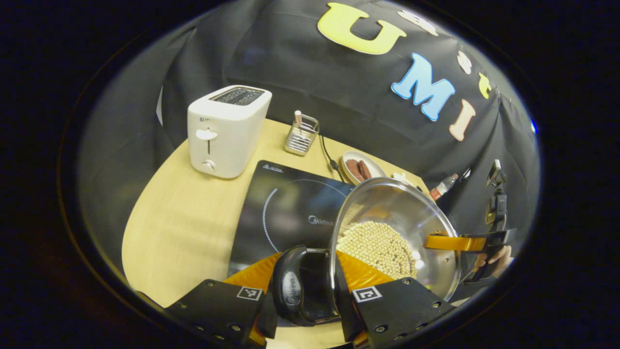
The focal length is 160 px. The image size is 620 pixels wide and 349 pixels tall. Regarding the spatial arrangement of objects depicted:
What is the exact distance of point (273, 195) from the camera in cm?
27.1

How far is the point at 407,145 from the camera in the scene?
0.707 metres

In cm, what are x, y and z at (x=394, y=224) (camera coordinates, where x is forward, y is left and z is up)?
(23.7, -15.2, -9.3)

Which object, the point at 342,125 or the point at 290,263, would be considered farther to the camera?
the point at 342,125

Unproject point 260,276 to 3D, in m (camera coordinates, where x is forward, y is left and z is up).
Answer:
(0.087, 0.035, -0.080)

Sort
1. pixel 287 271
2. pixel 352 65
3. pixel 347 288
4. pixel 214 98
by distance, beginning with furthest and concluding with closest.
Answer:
pixel 352 65 > pixel 214 98 > pixel 287 271 > pixel 347 288

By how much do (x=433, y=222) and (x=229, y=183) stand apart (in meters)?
0.428

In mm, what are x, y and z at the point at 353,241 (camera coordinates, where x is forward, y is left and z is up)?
(190, -60, -96)

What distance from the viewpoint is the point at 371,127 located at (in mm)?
638

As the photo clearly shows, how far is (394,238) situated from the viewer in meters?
0.219

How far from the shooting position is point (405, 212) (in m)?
0.234

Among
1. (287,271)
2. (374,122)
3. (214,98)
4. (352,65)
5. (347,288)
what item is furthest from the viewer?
(374,122)

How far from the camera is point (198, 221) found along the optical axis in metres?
0.218

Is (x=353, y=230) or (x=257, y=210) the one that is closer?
(x=353, y=230)

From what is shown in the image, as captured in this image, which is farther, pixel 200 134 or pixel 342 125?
pixel 342 125

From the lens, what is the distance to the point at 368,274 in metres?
0.087

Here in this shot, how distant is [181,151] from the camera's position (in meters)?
0.301

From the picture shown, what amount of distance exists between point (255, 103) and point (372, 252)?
0.361 meters

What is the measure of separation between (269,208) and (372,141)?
0.642m

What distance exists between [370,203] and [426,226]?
0.458ft

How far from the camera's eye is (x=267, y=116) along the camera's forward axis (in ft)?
1.898

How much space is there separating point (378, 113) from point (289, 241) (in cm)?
66.6

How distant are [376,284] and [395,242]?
18.2 cm
